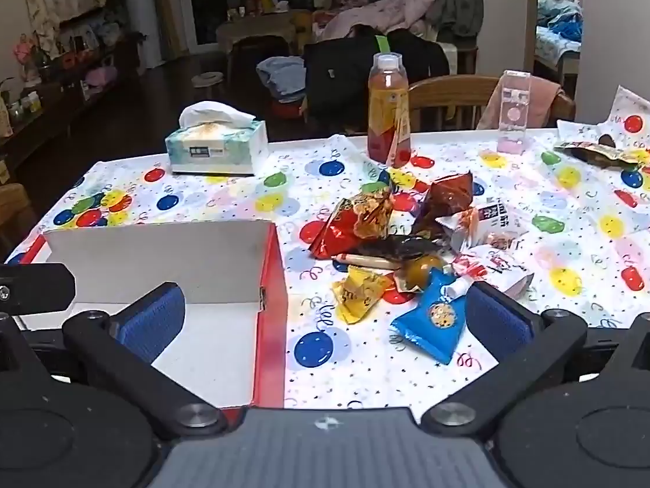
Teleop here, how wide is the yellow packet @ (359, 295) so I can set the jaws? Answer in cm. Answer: Roughly 4.2 cm.
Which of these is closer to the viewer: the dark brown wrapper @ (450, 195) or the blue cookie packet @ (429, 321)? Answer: The blue cookie packet, I think.
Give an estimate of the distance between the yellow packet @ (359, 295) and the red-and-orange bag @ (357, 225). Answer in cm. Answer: Looks like 9.4 cm.
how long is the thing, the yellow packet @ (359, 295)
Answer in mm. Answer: Around 60 mm, longest side.
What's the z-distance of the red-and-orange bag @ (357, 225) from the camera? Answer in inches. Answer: The depth is 19.7 in.
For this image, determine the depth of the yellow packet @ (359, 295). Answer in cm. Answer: Somewhere near 43.4 cm.
